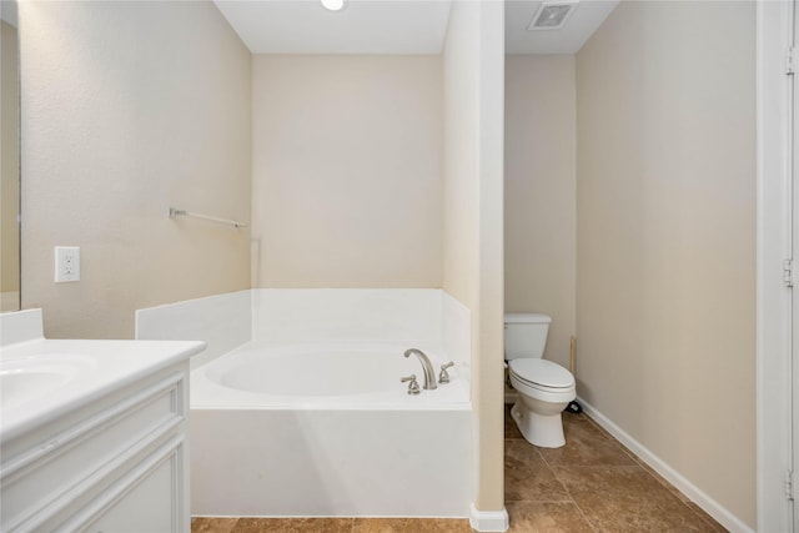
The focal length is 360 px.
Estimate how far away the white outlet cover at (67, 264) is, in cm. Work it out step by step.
Endpoints: (66, 246), (66, 282)
True span: about 11.9 cm
Span in the image = 282 - 246 = 36 px
Distance from the camera = focal length * true span / span in the image = 360 * 11.9 / 36 = 119.0 cm
